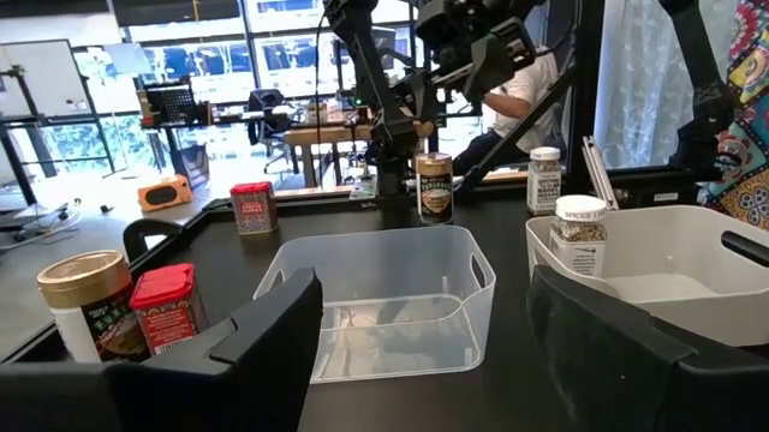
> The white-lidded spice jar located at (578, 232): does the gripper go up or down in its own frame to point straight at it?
Go down.
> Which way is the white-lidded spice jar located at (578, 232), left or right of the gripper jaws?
Confirmed: right.
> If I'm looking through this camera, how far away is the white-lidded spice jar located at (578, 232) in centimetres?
About 36.7 cm.
